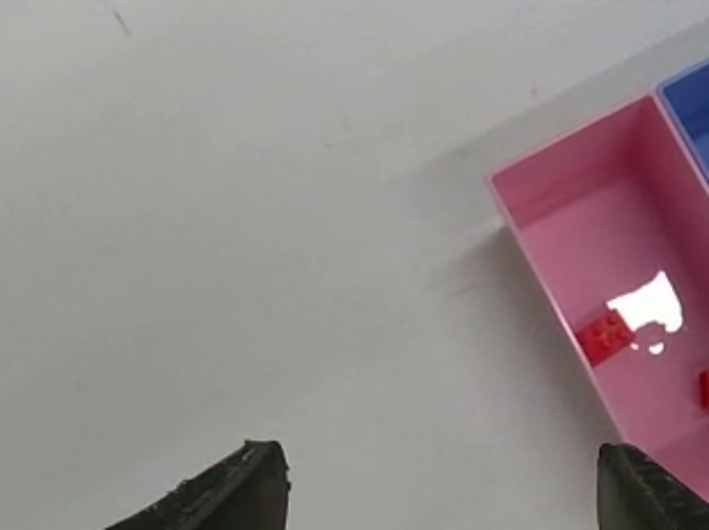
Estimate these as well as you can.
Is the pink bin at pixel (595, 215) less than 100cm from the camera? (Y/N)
Y

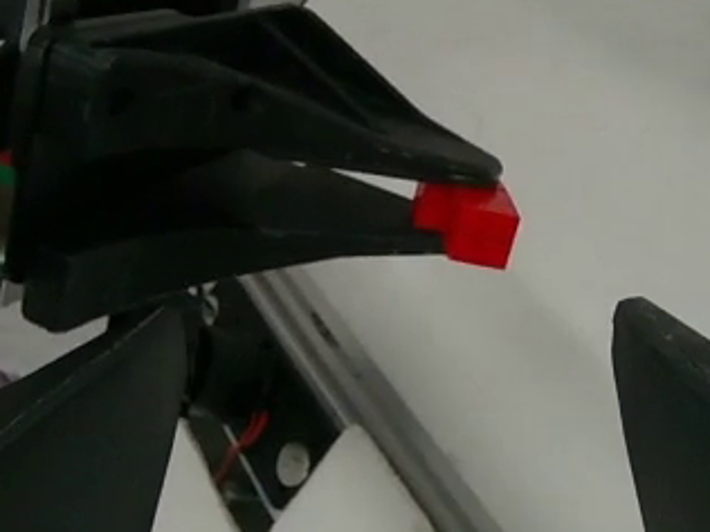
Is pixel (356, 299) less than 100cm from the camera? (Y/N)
Y

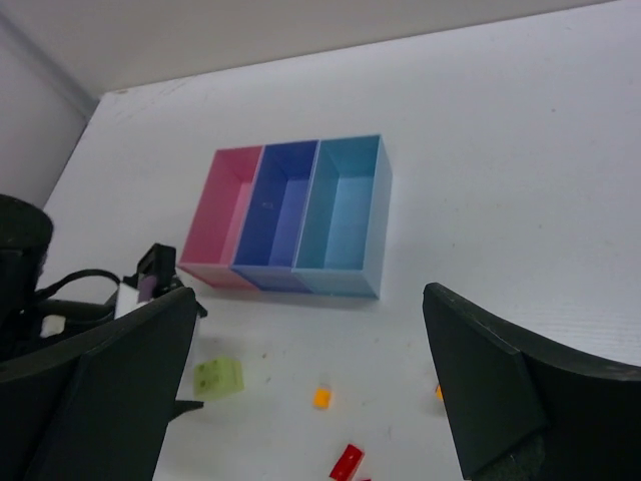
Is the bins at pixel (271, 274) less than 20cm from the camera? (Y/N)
N

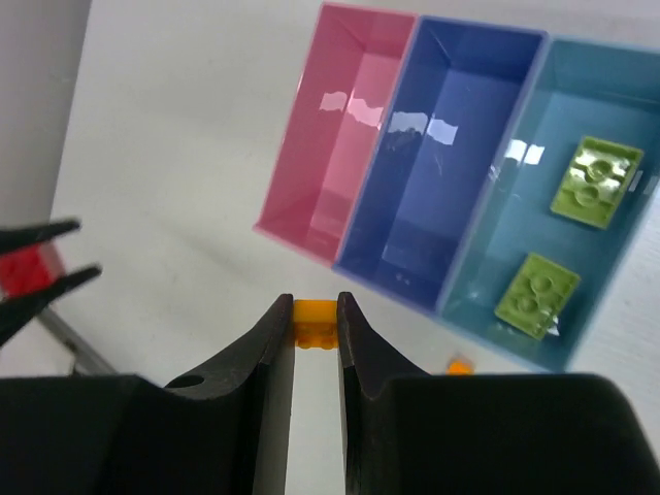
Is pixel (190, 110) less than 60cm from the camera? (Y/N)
Y

